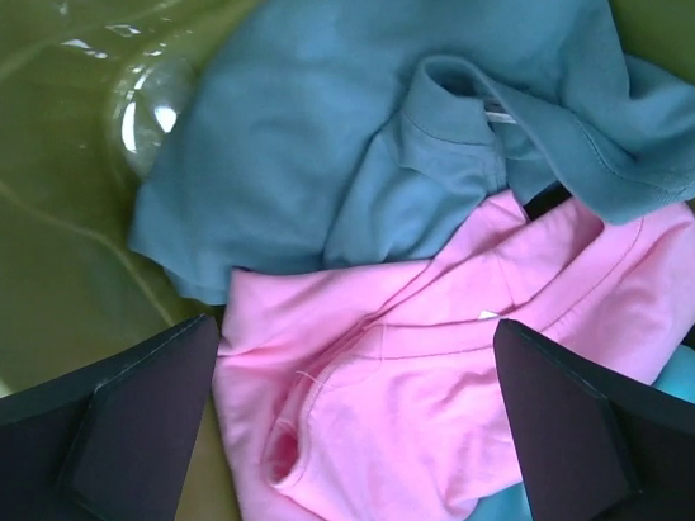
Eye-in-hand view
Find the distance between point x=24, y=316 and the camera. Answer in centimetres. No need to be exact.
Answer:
around 17 cm
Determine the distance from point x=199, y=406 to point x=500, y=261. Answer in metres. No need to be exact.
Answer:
around 0.17 m
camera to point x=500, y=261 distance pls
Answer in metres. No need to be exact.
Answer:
around 0.25 m
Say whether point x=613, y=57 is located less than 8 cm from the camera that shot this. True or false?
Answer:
false
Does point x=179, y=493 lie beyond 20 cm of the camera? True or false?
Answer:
false
